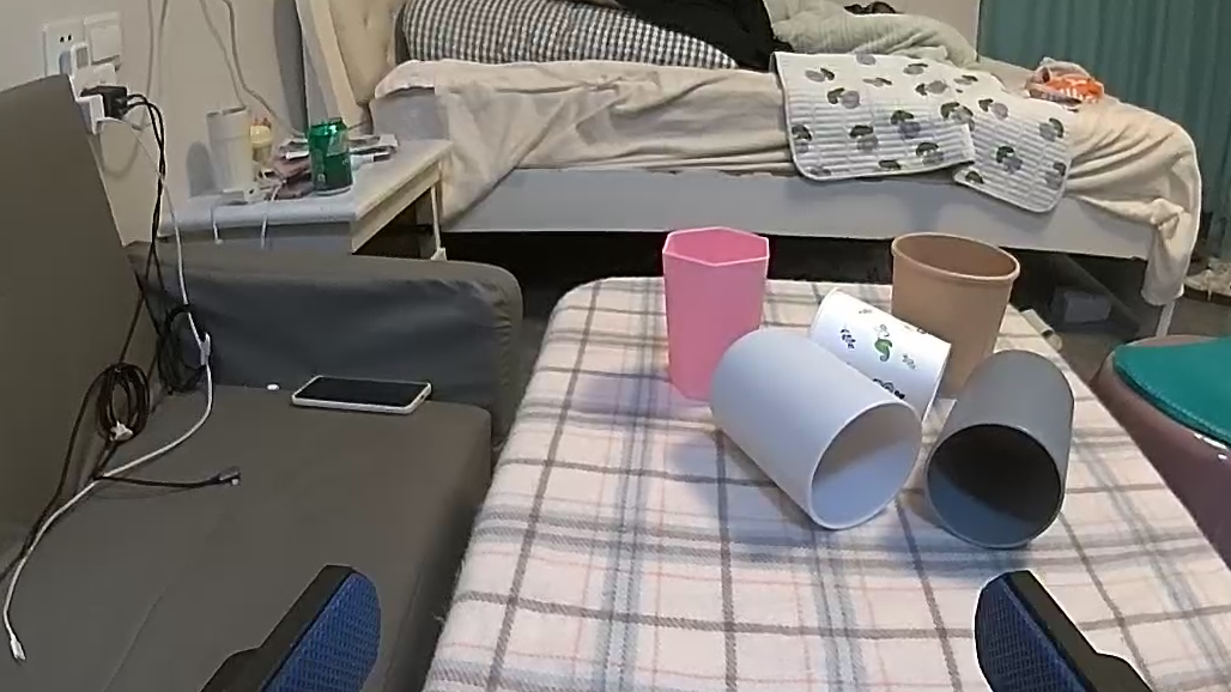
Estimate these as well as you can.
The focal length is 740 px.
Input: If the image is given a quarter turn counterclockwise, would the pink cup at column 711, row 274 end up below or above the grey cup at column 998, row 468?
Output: Below.
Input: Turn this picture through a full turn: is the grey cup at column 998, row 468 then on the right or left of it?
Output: Right.
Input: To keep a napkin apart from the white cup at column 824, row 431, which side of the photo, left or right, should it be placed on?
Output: Left.
